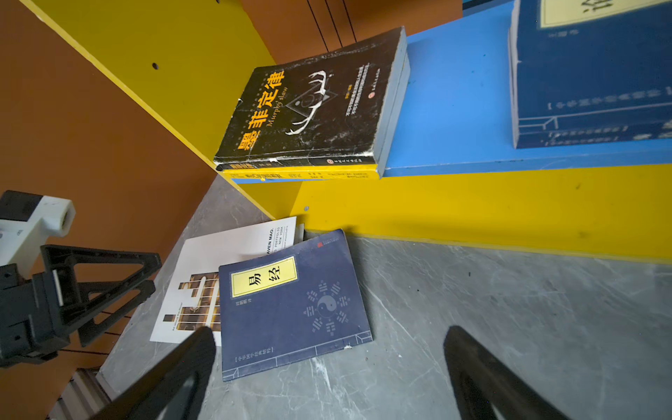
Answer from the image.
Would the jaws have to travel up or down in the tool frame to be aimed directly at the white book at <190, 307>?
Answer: down
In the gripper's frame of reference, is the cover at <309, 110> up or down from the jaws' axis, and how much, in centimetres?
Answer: up 5.8
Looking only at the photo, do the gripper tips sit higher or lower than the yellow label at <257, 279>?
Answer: lower
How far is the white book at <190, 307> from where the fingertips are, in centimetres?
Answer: 39.4
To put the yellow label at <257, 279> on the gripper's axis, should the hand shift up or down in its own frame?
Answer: down
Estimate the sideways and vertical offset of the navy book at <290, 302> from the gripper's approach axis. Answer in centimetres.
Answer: left 4.6; down 15.7
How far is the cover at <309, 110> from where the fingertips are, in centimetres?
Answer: 21.2
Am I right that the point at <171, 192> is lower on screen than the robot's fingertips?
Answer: no
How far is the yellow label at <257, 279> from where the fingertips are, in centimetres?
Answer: 25.7
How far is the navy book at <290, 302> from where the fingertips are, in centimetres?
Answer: 22.6
